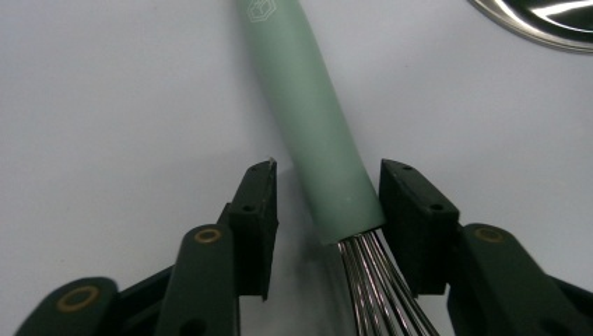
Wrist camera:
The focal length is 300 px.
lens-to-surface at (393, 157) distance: 12.6 cm
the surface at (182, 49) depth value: 12.9 cm
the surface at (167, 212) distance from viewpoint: 11.7 cm
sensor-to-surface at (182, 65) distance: 12.8 cm
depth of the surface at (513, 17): 13.7 cm
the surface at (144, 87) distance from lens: 12.6 cm
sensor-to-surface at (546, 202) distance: 12.5 cm
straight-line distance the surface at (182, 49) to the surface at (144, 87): 2.3 cm
